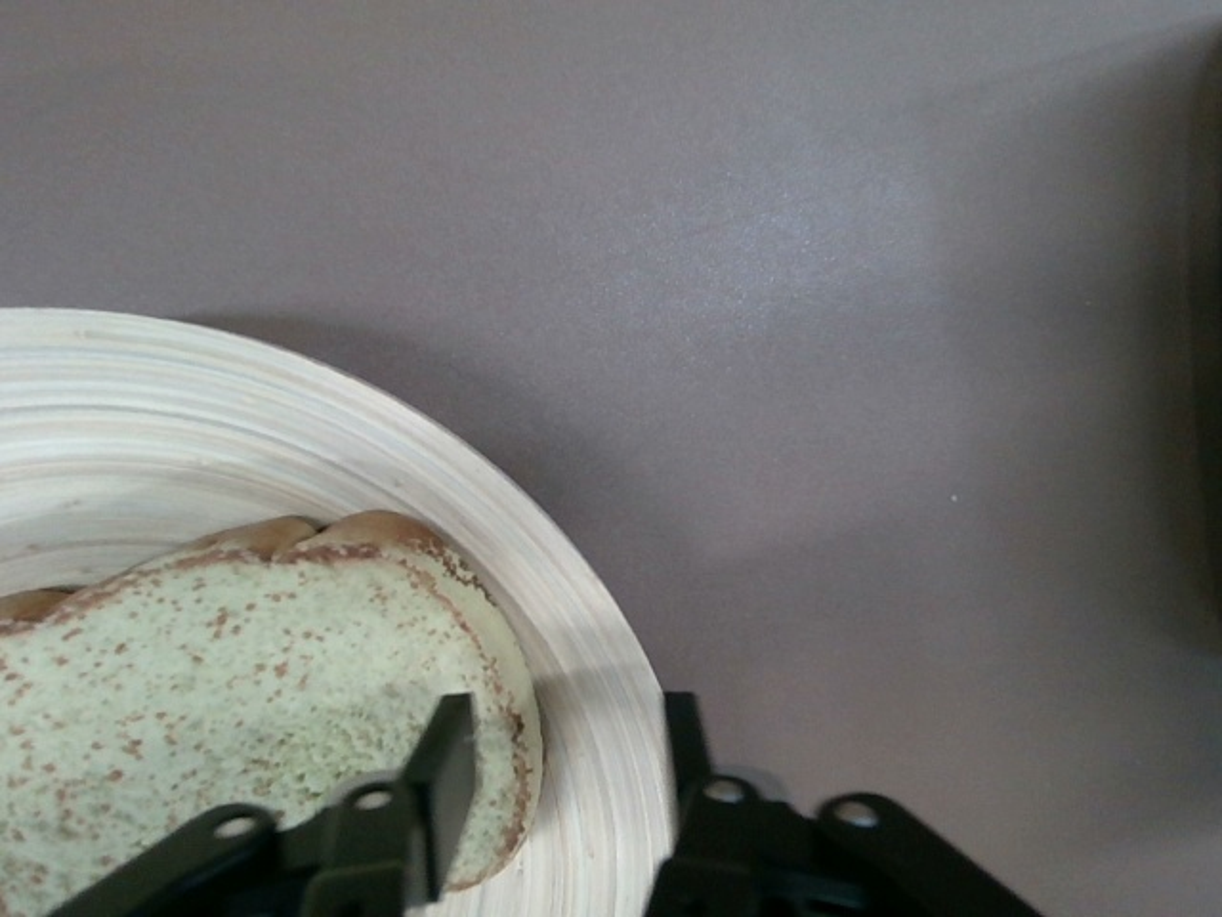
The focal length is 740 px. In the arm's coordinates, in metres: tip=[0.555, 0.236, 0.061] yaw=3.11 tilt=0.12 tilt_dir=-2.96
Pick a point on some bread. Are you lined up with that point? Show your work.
Bread: at (273, 660)
Going straight down, the gripper lands at: (561, 691)
Error right in the picture ≈ -0.068 m
Error up in the picture ≈ 0.015 m
Picture right, in the arm's axes = (cos(yaw), sin(yaw)) = (cos(3.11), sin(3.11)) = (-1.000, 0.032)
Picture up, in the arm's axes = (-sin(yaw), cos(yaw)) = (-0.032, -1.000)
Move = error right × picture right + error up × picture up = -0.068 × (-1.000, 0.032) + 0.015 × (-0.032, -1.000) = (0.068, -0.017) m
Goal = tip + move = (0.555, 0.236) + (0.068, -0.017) = (0.623, 0.219) m
Length of the move = √(0.068² + (-0.017)²) = 0.070 m
Lined up (within 0.02 m)? 0.070 ≥ 0.02, so no
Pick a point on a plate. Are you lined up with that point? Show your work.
Plate: at (155, 434)
Going straight down, the gripper lands at: (561, 691)
Error right in the picture ≈ -0.095 m
Error up in the picture ≈ 0.067 m
Picture right, in the arm's axes = (cos(yaw), sin(yaw)) = (cos(3.11), sin(3.11)) = (-1.000, 0.032)
Picture up, in the arm's axes = (-sin(yaw), cos(yaw)) = (-0.032, -1.000)
Move = error right × picture right + error up × picture up = -0.095 × (-1.000, 0.032) + 0.067 × (-0.032, -1.000) = (0.093, -0.070) m
Goal = tip + move = (0.555, 0.236) + (0.093, -0.070) = (0.648, 0.166) m
Length of the move = √(0.093² + (-0.070)²) = 0.116 m
Lined up (within 0.02 m)? 0.116 ≥ 0.02, so no
